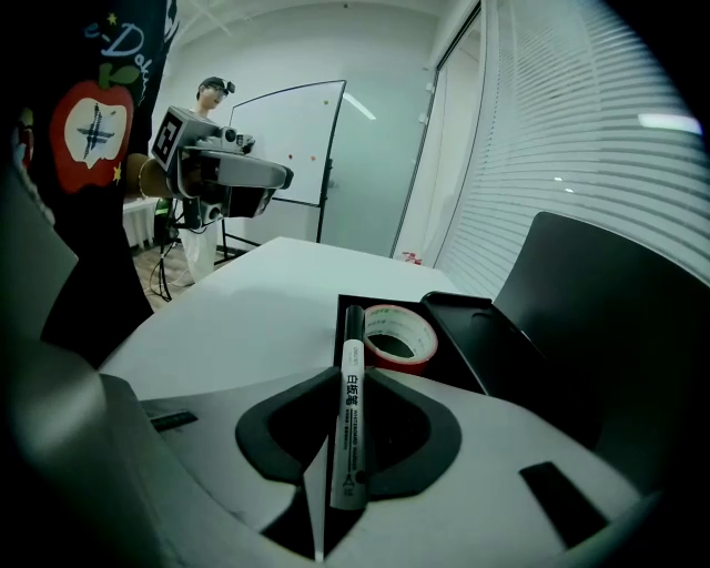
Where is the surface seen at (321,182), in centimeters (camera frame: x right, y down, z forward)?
(-23.0, -68.7, 102.9)

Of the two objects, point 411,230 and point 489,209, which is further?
point 411,230

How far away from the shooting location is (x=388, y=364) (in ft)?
0.457

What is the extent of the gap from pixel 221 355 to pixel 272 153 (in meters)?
1.419

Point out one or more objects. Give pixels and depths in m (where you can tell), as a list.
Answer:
- tape roll [409, 355]
- box [488, 355]: 0.152 m

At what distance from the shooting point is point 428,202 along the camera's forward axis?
1199mm

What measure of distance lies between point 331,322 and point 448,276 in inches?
20.19

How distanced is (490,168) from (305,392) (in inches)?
28.81

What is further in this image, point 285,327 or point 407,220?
point 407,220

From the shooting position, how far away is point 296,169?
3.366 ft

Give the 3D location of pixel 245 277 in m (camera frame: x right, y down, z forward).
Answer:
(-0.226, -0.011, 0.312)

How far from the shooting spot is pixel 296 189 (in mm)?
1085

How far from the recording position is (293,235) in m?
1.591

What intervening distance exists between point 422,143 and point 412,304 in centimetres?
160.8

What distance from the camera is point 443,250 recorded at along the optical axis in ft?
2.150

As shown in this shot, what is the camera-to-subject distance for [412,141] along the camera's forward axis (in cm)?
114.7

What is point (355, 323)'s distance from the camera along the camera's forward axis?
12.7cm

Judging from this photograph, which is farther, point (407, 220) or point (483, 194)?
point (407, 220)
